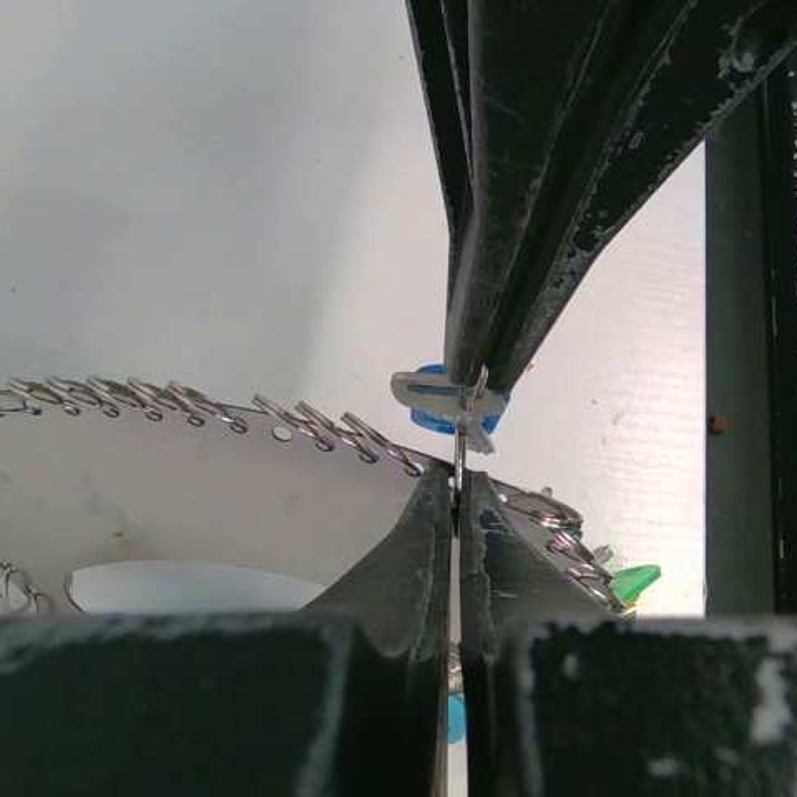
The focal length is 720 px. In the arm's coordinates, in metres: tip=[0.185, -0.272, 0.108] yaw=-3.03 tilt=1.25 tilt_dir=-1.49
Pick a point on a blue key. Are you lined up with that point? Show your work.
Blue key: at (437, 396)
Spot straight below the gripper: (436, 561)
Gap right in the picture ~ -0.005 m
Gap up in the picture ~ 0.017 m
Picture right, in the arm's axes = (cos(yaw), sin(yaw)) = (cos(-3.03), sin(-3.03)) = (-0.994, -0.111)
Picture up, in the arm's axes = (-sin(yaw), cos(yaw)) = (0.111, -0.994)
Move = gap right * picture right + gap up * picture up = -0.005 * (-0.994, -0.111) + 0.017 * (0.111, -0.994) = (0.007, -0.016) m
New position = tip + move = (0.185, -0.272) + (0.007, -0.016) = (0.192, -0.288) m
Distance to move = sqrt(0.007**2 + (-0.016)**2) = 0.017 m
Lined up (within 0.02 m)? 0.017 < 0.02, so yes
